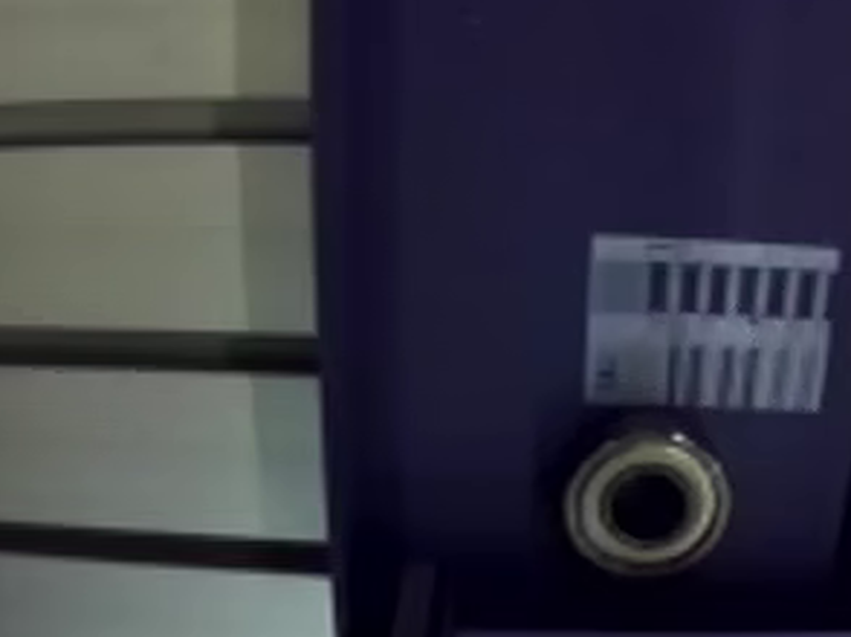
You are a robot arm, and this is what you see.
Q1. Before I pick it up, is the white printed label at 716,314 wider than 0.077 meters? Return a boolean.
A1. False

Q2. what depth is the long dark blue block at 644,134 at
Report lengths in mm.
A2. Its depth is about 204 millimeters.

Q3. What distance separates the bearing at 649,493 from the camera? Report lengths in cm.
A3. Roughly 23.2 centimeters from the viewpoint.

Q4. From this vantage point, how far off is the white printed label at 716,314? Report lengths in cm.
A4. Around 22.0 centimeters.

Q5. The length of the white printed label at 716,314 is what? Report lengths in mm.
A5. About 50 millimeters.

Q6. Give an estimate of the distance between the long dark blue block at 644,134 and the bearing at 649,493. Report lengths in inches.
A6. I'd say 2.9 inches.

